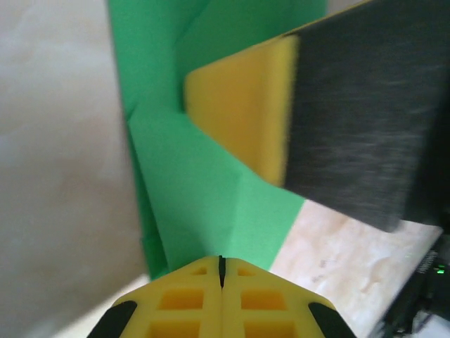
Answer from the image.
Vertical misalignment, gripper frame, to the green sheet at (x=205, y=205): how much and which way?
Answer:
up 1.4 cm
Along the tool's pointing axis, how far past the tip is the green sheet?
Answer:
approx. 2.0 cm
